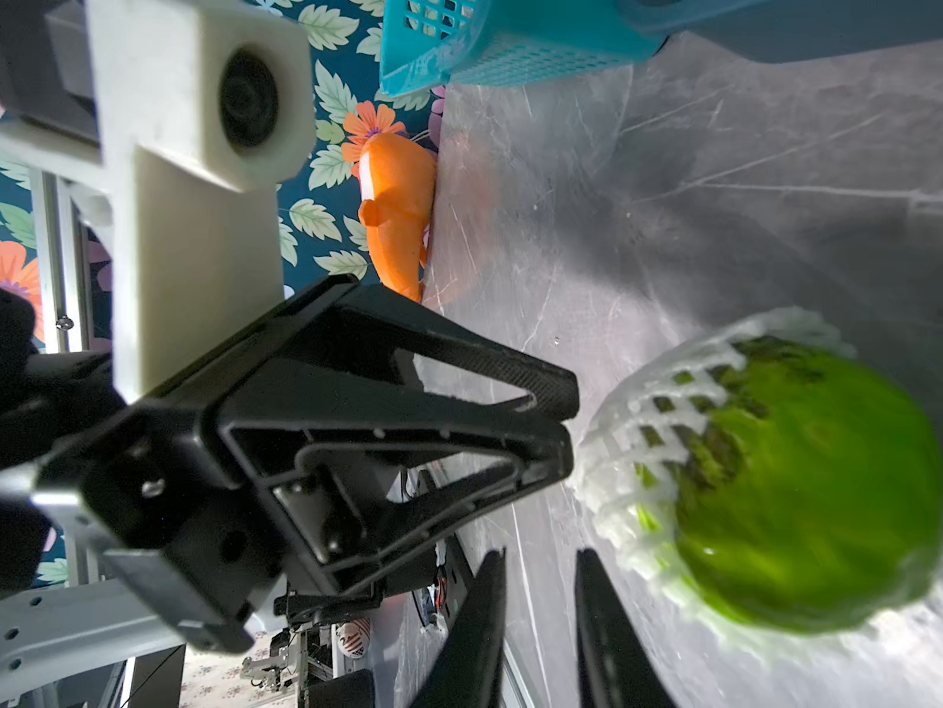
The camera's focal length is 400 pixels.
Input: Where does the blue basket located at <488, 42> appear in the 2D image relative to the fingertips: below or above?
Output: Above.
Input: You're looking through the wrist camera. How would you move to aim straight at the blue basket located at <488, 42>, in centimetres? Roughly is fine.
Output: 2 centimetres left and 12 centimetres up.
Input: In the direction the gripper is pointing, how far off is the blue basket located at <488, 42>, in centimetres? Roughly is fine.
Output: 12 centimetres.
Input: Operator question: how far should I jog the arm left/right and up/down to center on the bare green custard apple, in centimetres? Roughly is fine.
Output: 6 centimetres right and 2 centimetres up.
